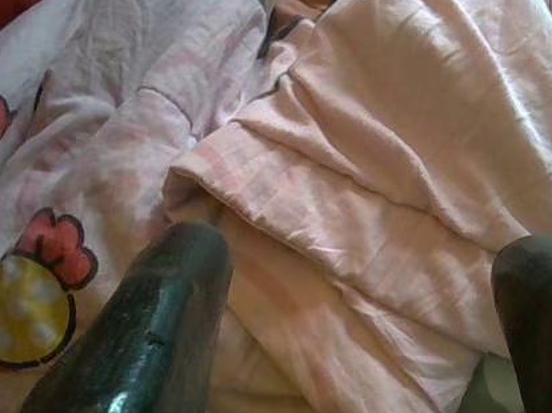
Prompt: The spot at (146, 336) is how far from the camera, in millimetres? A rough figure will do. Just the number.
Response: 64

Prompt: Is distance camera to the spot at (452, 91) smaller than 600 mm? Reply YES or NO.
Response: YES.

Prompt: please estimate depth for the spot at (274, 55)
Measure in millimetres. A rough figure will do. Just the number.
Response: 419

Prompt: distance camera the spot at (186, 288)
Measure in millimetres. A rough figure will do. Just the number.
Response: 74

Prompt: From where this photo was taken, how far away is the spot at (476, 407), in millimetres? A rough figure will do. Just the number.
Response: 312

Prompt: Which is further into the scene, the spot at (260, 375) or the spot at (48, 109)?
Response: spot at (48, 109)

